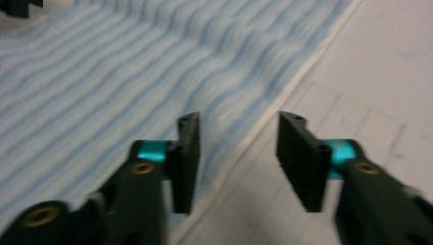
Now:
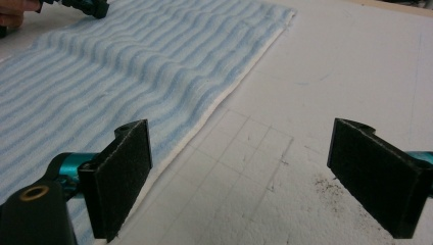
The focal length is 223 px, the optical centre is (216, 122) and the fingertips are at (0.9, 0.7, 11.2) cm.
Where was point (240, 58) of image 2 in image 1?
[320, 20]
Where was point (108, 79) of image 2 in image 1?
[162, 40]
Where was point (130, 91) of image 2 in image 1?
[190, 55]
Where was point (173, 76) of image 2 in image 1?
[243, 38]
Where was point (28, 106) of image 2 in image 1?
[76, 70]
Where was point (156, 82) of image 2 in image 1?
[221, 45]
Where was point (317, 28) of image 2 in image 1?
out of view
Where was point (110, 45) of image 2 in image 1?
[163, 1]
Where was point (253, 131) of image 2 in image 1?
[349, 111]
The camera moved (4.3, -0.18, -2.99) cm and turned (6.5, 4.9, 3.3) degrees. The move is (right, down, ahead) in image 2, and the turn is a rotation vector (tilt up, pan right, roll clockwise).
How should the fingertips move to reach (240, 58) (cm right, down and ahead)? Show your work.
Same point in image 1: (320, 20)
Lens distortion: small
Corrected for the turn = (320, 20) rotated by (-6.5, -4.9, -3.3) degrees = (289, 47)
Disparity in x = 289 − 240 = 49 px
Pixels from centre = 289 − 216 = 73 px
Depth = (focal length × move right − pixels from centre × move ahead) / disparity = (223 × 4.3 − 73 × (-2.99)) / 49 = (958.9 − (-218.27)) / 49 = 1177.17 / 49 = 24.0 cm
Right of the camera = (x − centre x) × depth / focal length = (240 − 216) × 24.0 / 223 = 2.6 cm
Down from the camera = (y − centre y) × depth / focal length = (58 − 122) × 24.0 / 223 = -6.9 cm
From the fingertips = (right, down, depth) − fingertips = (2.6, -6.9, 24.0) − (0.9, 0.7, 11.2) = (1.7, -7.6, 12.8) cm
Would closing now pinch that exact spot? no
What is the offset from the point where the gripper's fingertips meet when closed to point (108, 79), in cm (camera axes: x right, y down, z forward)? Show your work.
Same point in image 1: (162, 40)
Lens distortion: small
Corrected for the turn = (162, 40) rotated by (-6.5, -4.9, -3.3) degrees = (140, 70)
Disparity in x = 140 − 108 = 32 px
Pixels from centre = 140 − 216 = -76 px
Depth = (focal length × move right − pixels from centre × move ahead) / disparity = (223 × 4.3 − (-76) × (-2.99)) / 32 = (958.9 − 227.24) / 32 = 731.66 / 32 = 22.9 cm
Right of the camera = (x − centre x) × depth / focal length = (108 − 216) × 22.9 / 223 = -11.1 cm
Down from the camera = (y − centre y) × depth / focal length = (79 − 122) × 22.9 / 223 = -4.4 cm
From the fingertips = (right, down, depth) − fingertips = (-11.1, -4.4, 22.9) − (0.9, 0.7, 11.2) = (-12.0, -5.1, 11.7) cm
Would closing now pinch that exact spot? no
